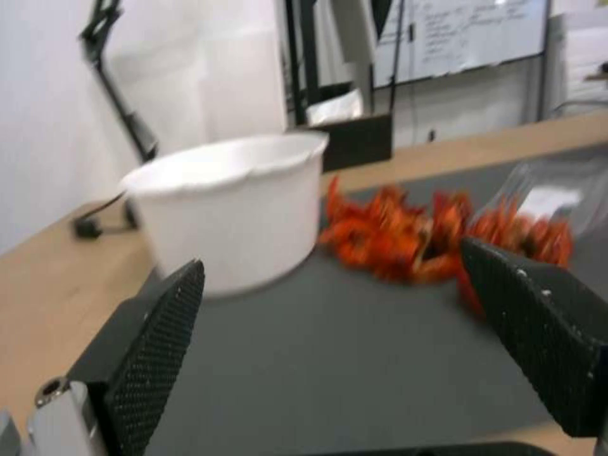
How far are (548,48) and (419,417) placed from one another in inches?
125.64

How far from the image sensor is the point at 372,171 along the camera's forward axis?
2.030ft

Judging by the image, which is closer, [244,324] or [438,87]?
[244,324]

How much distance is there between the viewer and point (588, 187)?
0.372 metres

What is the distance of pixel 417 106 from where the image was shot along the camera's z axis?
2.606m

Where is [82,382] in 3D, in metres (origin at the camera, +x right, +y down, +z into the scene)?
(-0.050, 0.026, 0.070)

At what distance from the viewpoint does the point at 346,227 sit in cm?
32.0

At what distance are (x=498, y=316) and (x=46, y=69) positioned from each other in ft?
2.901

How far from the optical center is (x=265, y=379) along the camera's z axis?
8.45 inches

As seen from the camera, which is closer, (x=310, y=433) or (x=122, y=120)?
(x=310, y=433)

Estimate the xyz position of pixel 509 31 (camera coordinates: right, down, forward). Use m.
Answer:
(1.597, -1.158, 2.372)

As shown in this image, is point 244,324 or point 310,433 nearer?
point 310,433

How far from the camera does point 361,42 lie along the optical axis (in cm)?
123.9

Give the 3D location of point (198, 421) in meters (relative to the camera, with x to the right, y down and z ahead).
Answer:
(-0.066, 0.090, 0.194)

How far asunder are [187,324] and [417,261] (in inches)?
8.60

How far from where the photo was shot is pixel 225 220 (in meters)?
0.270

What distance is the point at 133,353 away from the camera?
78 mm

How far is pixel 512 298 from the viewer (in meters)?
0.090

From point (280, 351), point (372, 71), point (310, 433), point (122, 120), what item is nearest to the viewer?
point (310, 433)

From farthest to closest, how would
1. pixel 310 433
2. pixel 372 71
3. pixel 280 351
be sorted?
pixel 372 71 → pixel 280 351 → pixel 310 433

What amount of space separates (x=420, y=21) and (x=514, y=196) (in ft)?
7.375

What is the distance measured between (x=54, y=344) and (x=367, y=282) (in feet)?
0.985

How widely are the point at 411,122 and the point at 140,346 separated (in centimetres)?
283.2
